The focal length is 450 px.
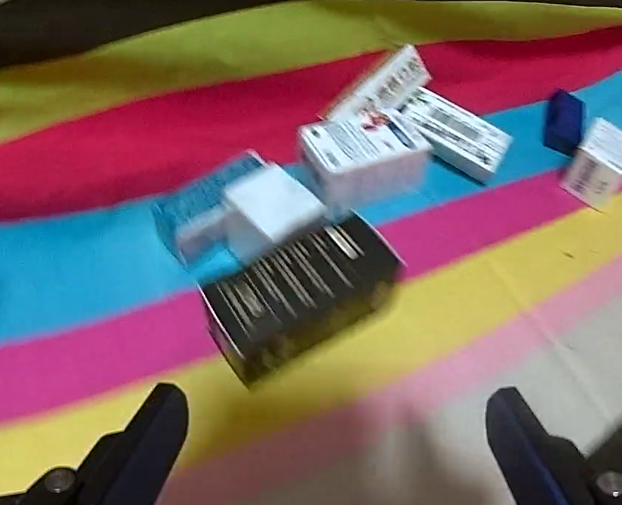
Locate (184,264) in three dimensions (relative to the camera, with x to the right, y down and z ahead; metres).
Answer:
(-0.066, 0.006, 0.231)

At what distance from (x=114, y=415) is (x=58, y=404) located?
3.0cm

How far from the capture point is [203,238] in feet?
0.75

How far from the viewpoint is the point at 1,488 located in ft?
0.48

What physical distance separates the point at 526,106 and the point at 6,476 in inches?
16.77

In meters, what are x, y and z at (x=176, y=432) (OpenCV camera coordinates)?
(-0.033, 0.043, 0.101)

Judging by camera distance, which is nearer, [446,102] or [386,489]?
[386,489]

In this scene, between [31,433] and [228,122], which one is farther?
[228,122]

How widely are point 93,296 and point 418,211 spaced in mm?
195

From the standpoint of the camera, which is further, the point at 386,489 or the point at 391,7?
the point at 391,7

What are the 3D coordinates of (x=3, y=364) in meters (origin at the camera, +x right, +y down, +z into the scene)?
(-0.152, 0.051, 0.180)

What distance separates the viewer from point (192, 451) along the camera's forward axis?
0.574 ft

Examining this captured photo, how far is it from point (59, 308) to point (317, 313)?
0.13 metres

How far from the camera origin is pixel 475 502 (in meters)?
0.17

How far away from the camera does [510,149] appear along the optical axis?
0.32 metres

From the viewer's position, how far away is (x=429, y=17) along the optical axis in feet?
0.85

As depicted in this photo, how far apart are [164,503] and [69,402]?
0.07 metres

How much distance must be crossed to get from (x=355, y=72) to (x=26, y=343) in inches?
9.51

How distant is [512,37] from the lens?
0.29 meters

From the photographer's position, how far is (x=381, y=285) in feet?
0.66

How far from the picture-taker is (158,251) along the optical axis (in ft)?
0.76
